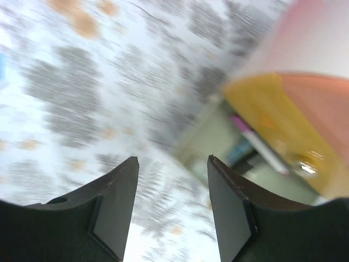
Would you say the olive drawer at column 218, row 143 is left or right of the gripper? Right.
On which side, left or right, of the fingers is the yellow drawer at column 268, row 112? Right.
I need the approach-axis distance from the fingertips to the olive drawer at column 218, row 143. I need it in centimeters. 12.4 cm.
